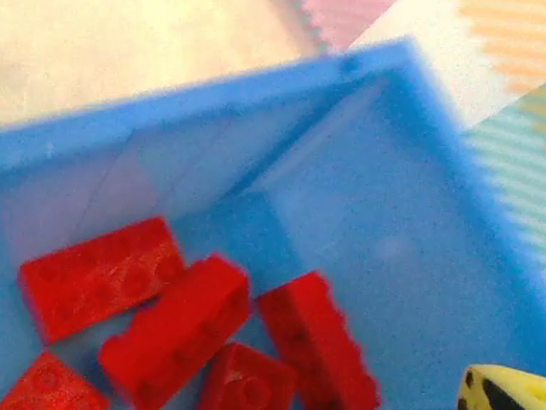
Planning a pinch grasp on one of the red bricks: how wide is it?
Looks like 3 cm.
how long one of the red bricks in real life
Probably 7 cm.
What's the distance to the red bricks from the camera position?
Approximately 21 cm.
